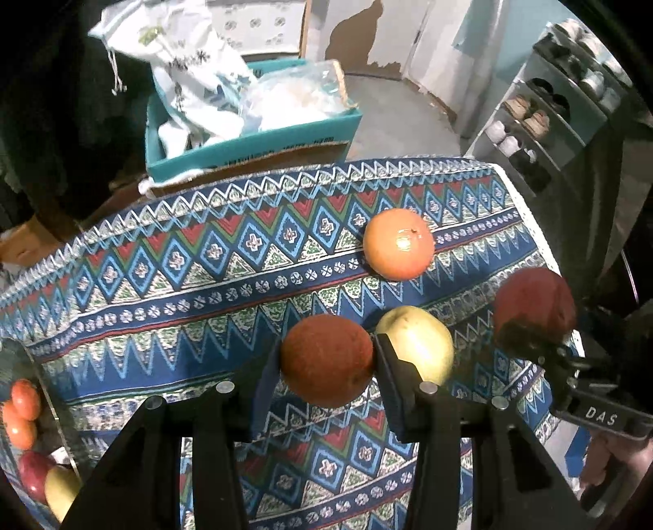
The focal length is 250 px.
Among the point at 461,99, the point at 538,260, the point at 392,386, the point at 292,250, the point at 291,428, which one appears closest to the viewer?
the point at 392,386

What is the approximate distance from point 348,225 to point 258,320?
12.5cm

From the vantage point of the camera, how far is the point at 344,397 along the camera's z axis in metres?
0.097

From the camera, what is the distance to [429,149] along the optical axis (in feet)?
3.153

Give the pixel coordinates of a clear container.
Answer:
(25,428)

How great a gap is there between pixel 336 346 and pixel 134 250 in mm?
202

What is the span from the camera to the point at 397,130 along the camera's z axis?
973mm

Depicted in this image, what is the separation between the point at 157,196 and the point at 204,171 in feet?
0.278

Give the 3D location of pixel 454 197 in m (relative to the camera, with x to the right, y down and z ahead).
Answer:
(0.172, -0.102, 0.289)

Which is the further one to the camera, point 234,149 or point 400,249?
point 234,149

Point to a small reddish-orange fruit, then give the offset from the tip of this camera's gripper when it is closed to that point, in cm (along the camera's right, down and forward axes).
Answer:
(327, 360), offset (0.1, -0.1, -3.4)

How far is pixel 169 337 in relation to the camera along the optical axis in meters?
0.169

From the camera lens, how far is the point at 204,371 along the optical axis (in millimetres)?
169

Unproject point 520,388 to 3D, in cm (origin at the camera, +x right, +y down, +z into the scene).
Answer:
(22.9, 13.3, 20.2)

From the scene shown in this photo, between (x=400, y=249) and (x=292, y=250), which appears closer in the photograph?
(x=400, y=249)

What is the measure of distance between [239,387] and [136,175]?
2.315ft

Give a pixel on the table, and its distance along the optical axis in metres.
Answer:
(163,293), 0.181 metres

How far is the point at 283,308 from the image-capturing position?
20.7 centimetres

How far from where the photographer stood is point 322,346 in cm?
9.9

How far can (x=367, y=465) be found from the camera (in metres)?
0.162
